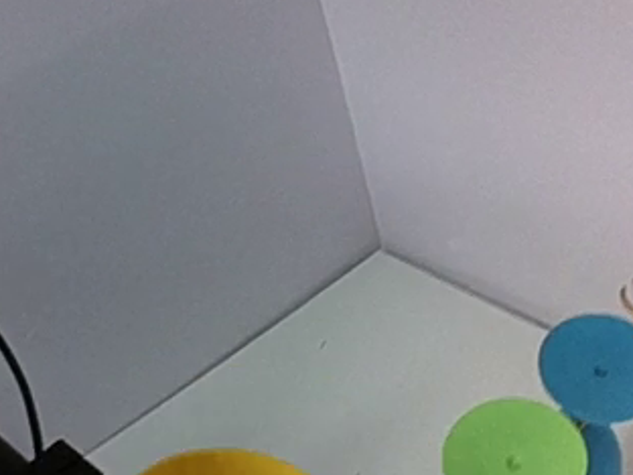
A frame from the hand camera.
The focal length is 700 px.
Estimate how far from the lens the spot at <431, 128> is.
(1) 1478 mm (2) 879 mm
=> (2) 879 mm
What's the range from the camera to the spot at <374, 145>?
(1) 513 mm (2) 1901 mm (3) 987 mm
=> (3) 987 mm
How far back from the lens is the spot at <157, 17>?
(1) 436 mm (2) 758 mm
=> (2) 758 mm
The spot at <579, 104> vs the spot at <491, 315>: is the first one nearer the camera?
(1) No (2) Yes
=> (2) Yes
